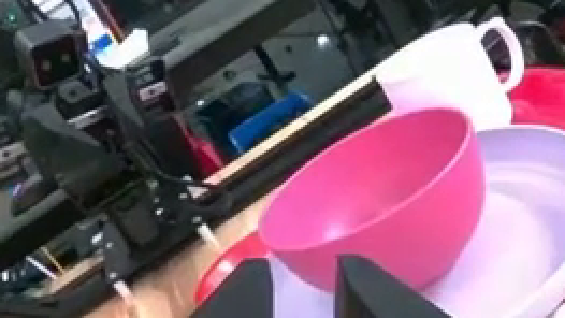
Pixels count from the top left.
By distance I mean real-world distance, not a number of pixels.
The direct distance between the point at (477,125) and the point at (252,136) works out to 320.3 cm.
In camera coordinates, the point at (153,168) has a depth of 77.8 cm.
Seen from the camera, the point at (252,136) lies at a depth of 374.8 cm.
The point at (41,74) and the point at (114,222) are 23.6 cm apart.
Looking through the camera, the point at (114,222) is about 77.3 cm away.
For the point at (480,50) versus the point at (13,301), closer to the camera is the point at (480,50).
